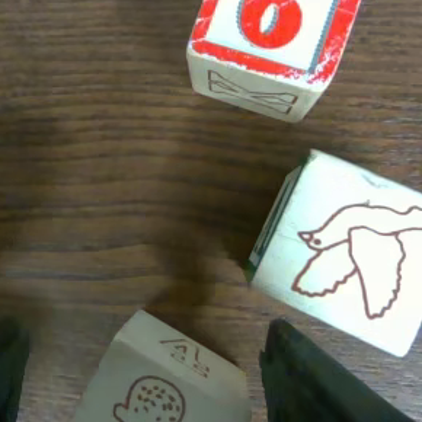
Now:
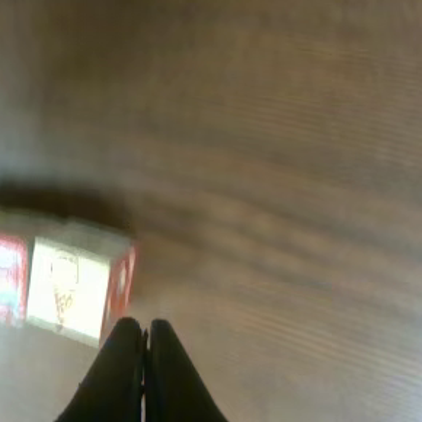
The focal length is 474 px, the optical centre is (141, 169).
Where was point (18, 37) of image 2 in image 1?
out of view
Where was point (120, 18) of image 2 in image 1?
out of view
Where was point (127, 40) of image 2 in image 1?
out of view
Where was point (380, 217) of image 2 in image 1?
out of view
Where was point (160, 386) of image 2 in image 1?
on the gripper
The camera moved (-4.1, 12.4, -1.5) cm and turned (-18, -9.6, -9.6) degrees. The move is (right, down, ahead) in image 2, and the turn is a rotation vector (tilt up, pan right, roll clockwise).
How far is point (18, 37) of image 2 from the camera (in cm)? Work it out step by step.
Same point in image 1: out of view, so can't triangulate
Depth by eye: about 19.4 cm
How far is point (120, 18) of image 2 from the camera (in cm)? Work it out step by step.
Same point in image 1: out of view, so can't triangulate
Depth by eye: about 17.8 cm
